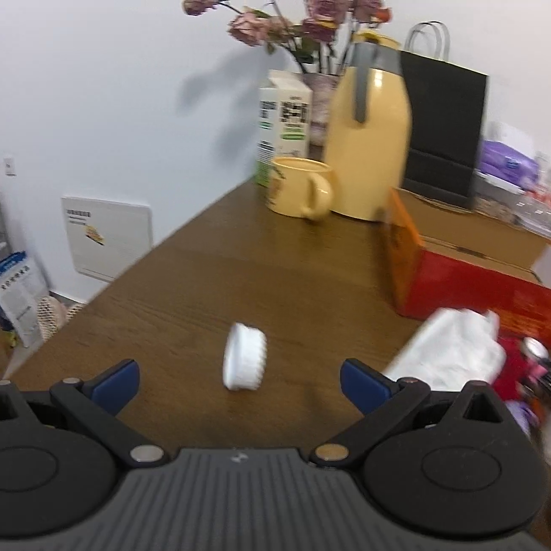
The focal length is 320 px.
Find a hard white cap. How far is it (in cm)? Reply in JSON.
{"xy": [246, 343], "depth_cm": 18.1}
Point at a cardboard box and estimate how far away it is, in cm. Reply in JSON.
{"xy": [284, 96], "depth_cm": 48.0}
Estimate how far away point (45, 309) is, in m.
0.957
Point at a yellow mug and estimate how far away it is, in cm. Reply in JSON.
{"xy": [300, 188], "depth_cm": 43.4}
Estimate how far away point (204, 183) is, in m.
0.819
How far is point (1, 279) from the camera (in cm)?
107.6
